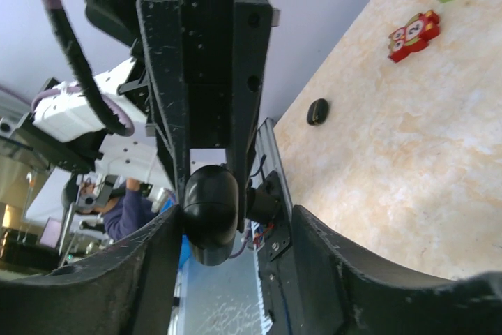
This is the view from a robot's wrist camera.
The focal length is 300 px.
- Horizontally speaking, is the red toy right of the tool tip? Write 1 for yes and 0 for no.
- 1
